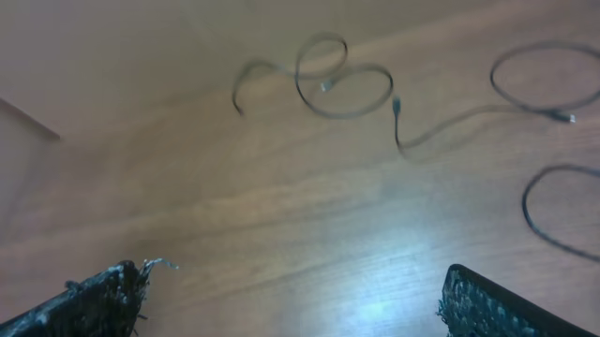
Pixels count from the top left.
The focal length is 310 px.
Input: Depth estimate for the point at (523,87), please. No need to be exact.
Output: 56cm
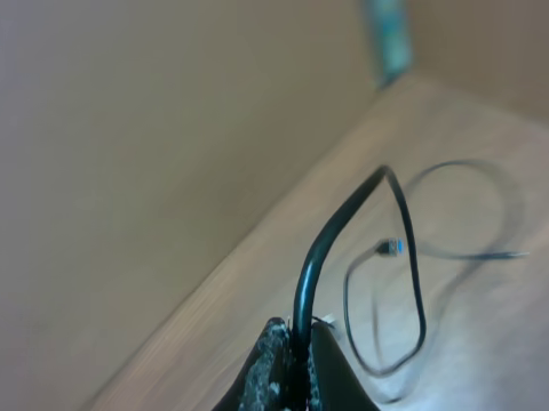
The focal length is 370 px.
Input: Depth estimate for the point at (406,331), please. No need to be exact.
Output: 51cm
